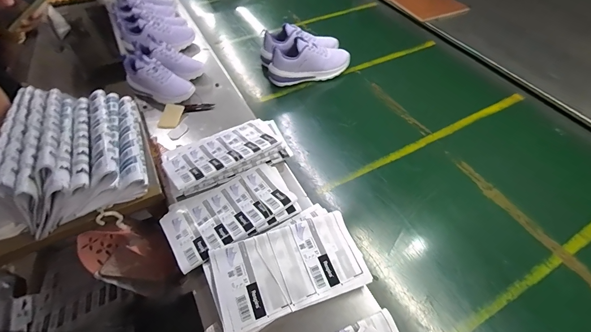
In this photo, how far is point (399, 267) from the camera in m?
0.548

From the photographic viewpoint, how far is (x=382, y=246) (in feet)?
1.880

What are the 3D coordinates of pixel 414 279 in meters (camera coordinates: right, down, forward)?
(0.221, 0.211, 0.535)

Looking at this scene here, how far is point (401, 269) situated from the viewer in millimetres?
547

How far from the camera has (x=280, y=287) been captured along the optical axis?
471 mm

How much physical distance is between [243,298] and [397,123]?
59.6 cm

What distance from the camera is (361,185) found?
0.656 meters

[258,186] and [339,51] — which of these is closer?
[258,186]

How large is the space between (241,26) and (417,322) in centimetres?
108.7

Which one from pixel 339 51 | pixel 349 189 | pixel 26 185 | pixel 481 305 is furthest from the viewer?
pixel 339 51

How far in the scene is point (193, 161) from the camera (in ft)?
2.050

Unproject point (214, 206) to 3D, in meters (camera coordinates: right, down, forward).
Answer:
(-0.163, 0.082, 0.580)

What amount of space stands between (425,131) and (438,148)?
0.213 ft

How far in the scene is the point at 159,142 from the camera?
711mm

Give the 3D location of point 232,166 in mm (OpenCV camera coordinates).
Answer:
(-129, 1, 595)

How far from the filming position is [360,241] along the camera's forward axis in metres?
0.574

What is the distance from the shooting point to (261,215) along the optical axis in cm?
54.7

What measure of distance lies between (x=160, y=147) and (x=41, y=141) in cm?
23.6

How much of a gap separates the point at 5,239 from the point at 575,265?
1057 millimetres

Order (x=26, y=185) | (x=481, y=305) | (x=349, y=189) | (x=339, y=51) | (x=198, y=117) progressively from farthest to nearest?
1. (x=339, y=51)
2. (x=198, y=117)
3. (x=349, y=189)
4. (x=481, y=305)
5. (x=26, y=185)

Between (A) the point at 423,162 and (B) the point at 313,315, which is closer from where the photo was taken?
(B) the point at 313,315

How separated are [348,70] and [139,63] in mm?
593

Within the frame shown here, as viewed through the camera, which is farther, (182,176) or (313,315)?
(182,176)
